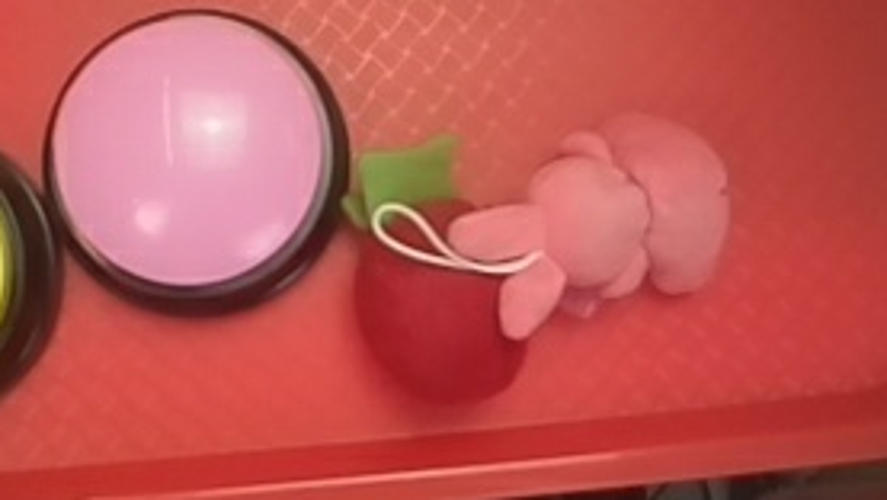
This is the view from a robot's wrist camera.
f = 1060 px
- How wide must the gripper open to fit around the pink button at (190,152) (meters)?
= 0.081
